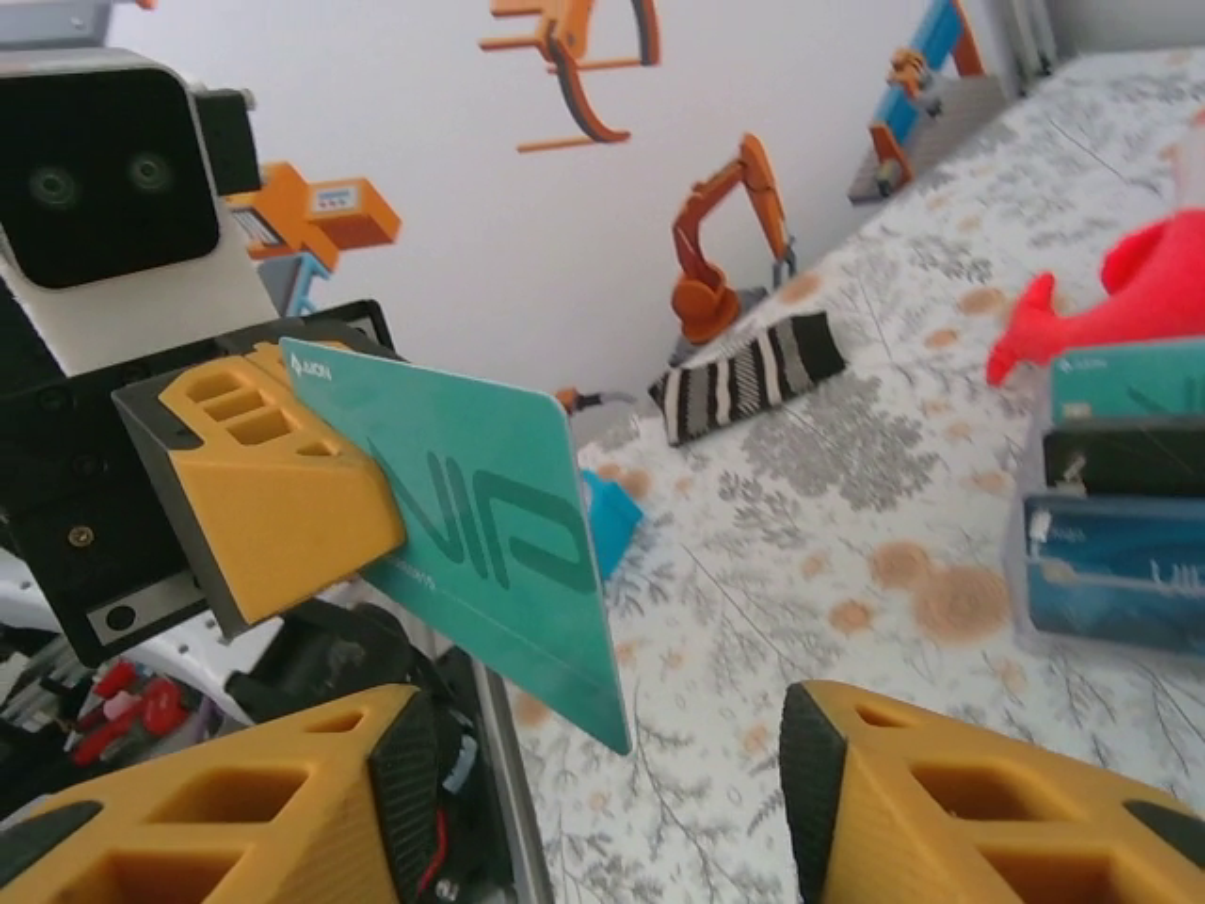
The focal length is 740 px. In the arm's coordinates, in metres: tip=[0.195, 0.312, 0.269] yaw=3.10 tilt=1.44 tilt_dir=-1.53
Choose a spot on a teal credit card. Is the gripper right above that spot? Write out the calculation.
Teal credit card: pixel (496, 565)
Going straight down, the gripper lands at: (609, 721)
Offset right in the picture ≈ -0.010 m
Offset up in the picture ≈ 0.021 m
Picture right, in the arm's axes = (cos(yaw), sin(yaw)) = (cos(3.10), sin(3.10)) = (-0.999, 0.042)
Picture up, in the arm's axes = (-sin(yaw), cos(yaw)) = (-0.042, -0.999)
Move = offset right · picture right + offset up · picture up = -0.010 · (-0.999, 0.042) + 0.021 · (-0.042, -0.999) = (0.009, -0.021) m
Target = tip + move = (0.195, 0.312) + (0.009, -0.021) = (0.204, 0.291) m
Length of the move = √(0.009² + (-0.021)²) = 0.023 m
Lined up (within 0.02 m)? 0.023 ≥ 0.02, so no
